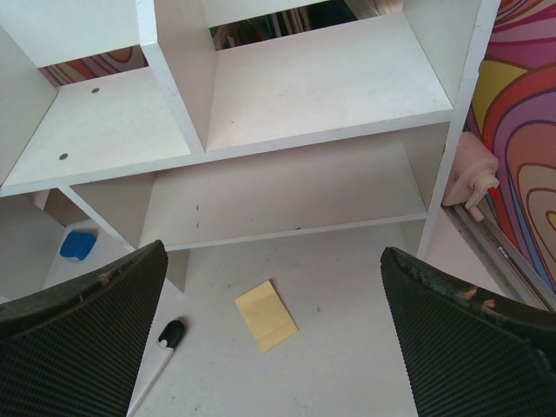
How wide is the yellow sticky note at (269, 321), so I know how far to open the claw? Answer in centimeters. roughly 5.0 centimeters
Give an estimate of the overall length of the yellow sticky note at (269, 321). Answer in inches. roughly 3.0 inches
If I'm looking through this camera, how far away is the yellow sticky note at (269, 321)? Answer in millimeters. roughly 429 millimeters
